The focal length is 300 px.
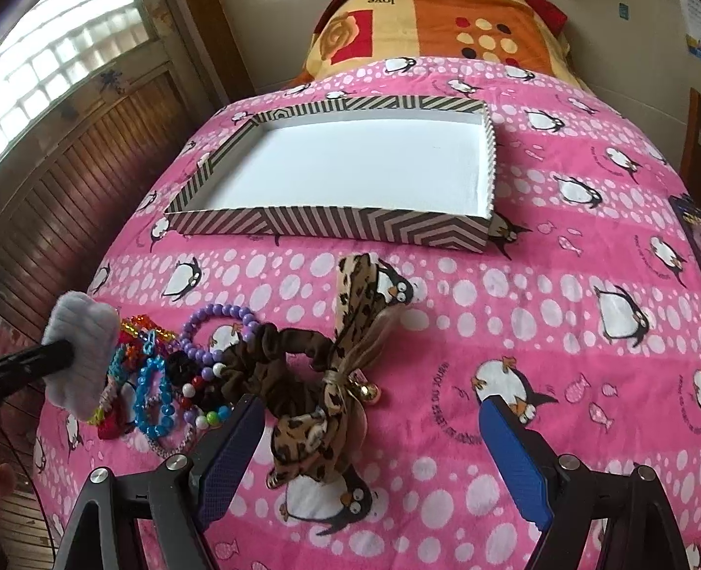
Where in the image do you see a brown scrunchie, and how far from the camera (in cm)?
(265, 357), 16.7 cm

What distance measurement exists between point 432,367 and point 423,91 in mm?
388

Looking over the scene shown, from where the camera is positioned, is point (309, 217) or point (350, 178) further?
point (350, 178)

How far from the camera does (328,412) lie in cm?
14.6

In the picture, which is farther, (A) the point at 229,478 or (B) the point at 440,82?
(B) the point at 440,82

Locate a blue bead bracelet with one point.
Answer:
(151, 402)

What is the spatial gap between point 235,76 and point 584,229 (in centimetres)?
90.5

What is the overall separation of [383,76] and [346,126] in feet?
0.46

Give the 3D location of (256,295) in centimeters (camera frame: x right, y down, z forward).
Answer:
(-7.5, 0.8, 23.5)

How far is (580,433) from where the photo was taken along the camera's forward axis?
0.12 metres

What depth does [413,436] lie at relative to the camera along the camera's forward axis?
0.15 metres

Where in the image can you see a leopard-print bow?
[334,402]

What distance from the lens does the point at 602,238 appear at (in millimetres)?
197

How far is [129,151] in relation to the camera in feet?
1.57

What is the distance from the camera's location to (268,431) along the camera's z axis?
0.17m

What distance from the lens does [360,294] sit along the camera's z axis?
16.8 cm

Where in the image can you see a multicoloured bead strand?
(200, 402)

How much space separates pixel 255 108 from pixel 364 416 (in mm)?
562

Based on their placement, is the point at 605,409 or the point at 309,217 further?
the point at 309,217

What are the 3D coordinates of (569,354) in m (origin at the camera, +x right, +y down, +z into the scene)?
(0.139, 0.041, 0.154)

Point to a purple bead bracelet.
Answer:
[215, 318]

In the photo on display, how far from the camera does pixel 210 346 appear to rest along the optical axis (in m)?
0.22
